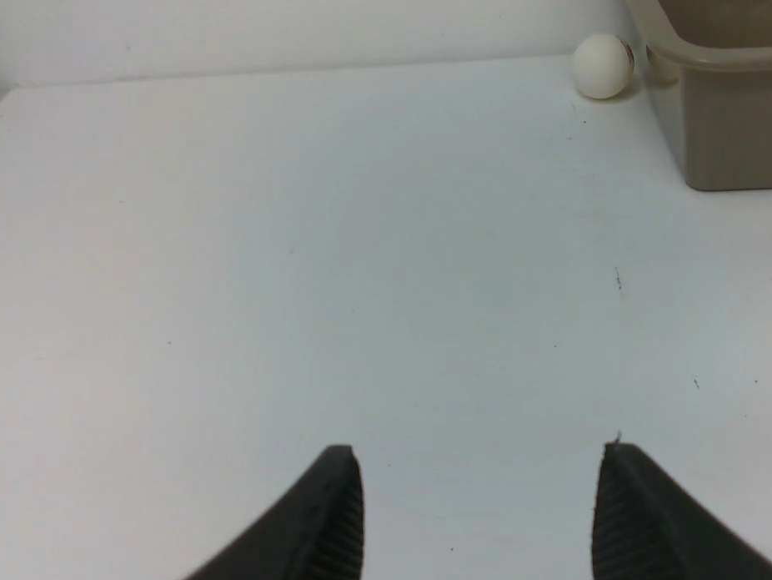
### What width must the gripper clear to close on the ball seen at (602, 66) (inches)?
1.6 inches.

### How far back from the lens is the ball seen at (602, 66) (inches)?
19.5 inches.

